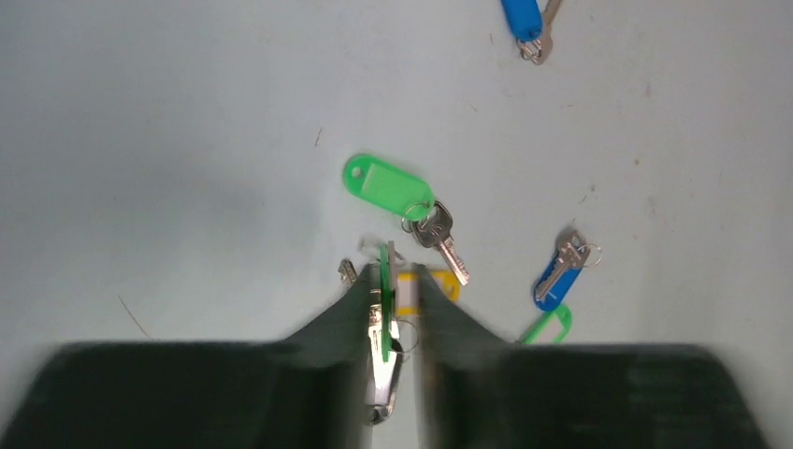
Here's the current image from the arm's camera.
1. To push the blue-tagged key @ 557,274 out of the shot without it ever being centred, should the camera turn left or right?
left
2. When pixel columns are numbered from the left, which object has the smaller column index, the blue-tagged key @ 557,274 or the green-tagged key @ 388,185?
the green-tagged key
